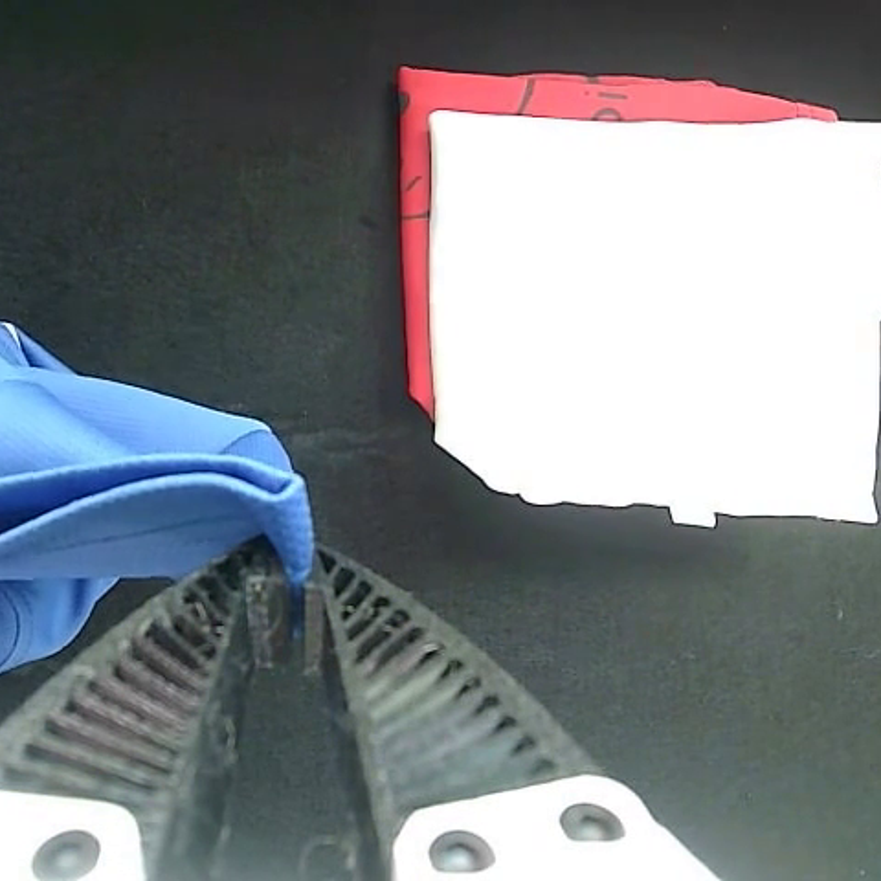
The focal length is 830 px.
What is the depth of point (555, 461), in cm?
28.7
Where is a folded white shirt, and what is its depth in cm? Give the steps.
Location: (657, 312)
Endpoints: (638, 505), (655, 80)
Size in pixels = sqrt((655 - 638)^2 + (505 - 80)^2) = 425 px
True size ≈ 16.6 cm
Depth = focal length * true size / size in pixels = 830 * 16.6 / 425 = 32.4 cm
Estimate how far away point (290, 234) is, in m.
0.321
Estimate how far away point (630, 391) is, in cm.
29.3
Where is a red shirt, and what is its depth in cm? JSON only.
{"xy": [417, 221], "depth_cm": 31.3}
